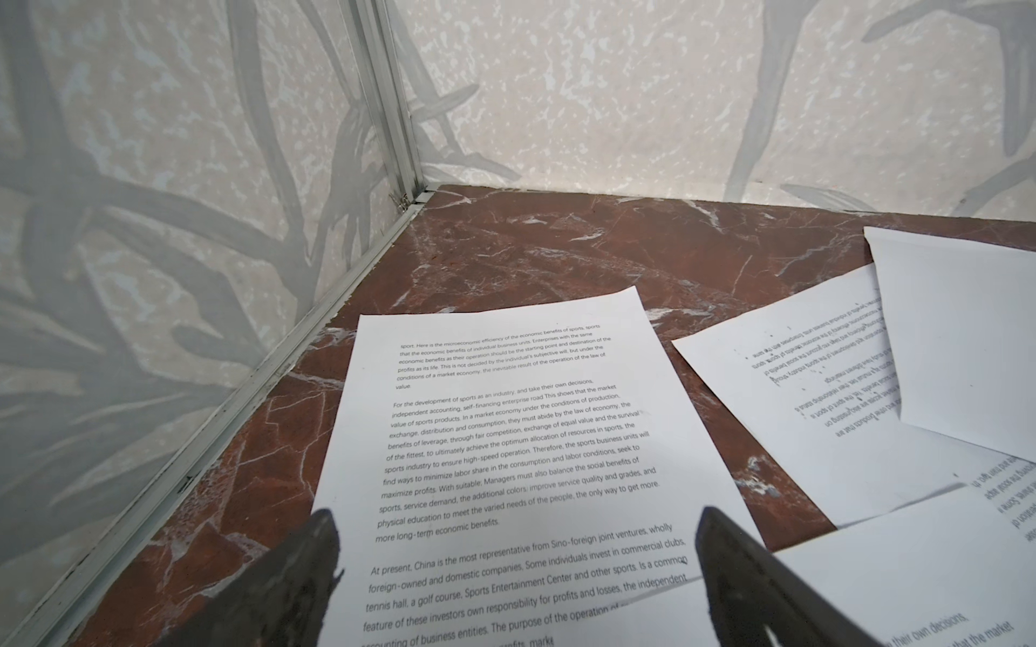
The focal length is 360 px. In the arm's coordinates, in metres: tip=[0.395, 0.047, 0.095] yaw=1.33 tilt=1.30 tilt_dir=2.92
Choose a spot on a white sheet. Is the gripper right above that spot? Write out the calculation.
White sheet: pixel (933, 562)
Going straight down, the gripper lands at: (526, 615)
Error right in the image ≈ 0.175 m
Error up in the image ≈ 0.014 m
Image right, in the arm's axes = (cos(yaw), sin(yaw)) = (cos(1.33), sin(1.33)) = (0.238, 0.971)
Image up, in the arm's axes = (-sin(yaw), cos(yaw)) = (-0.971, 0.238)
Move = error right × image right + error up × image up = 0.175 × (0.238, 0.971) + 0.014 × (-0.971, 0.238) = (0.028, 0.173) m
New position = tip + move = (0.395, 0.047) + (0.028, 0.173) = (0.423, 0.220) m
Length of the move = √(0.028² + 0.173²) = 0.175 m
Lined up (within 0.02 m)? 0.175 ≥ 0.02, so no
